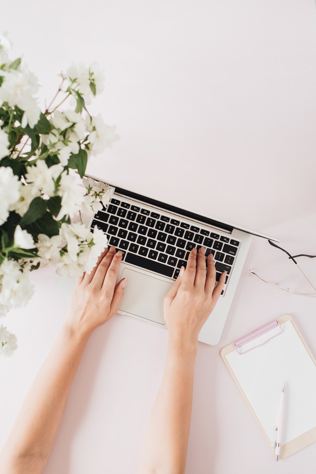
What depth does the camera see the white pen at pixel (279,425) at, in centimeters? 66.4
